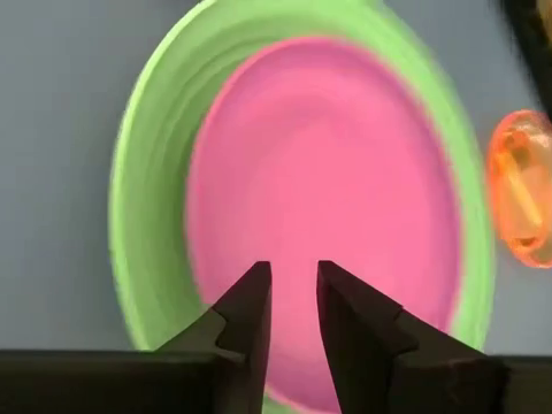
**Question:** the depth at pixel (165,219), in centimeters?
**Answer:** Around 14.3 centimeters.

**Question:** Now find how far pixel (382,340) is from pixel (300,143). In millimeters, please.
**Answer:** 150 millimeters

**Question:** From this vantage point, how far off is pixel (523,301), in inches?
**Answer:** It's roughly 14.6 inches from the lens.

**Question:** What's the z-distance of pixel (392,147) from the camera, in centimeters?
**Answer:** Estimated at 24.1 centimeters.

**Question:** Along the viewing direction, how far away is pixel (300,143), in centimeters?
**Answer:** Roughly 20.3 centimeters from the viewpoint.

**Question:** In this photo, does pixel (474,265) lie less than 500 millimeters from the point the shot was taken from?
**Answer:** Yes.

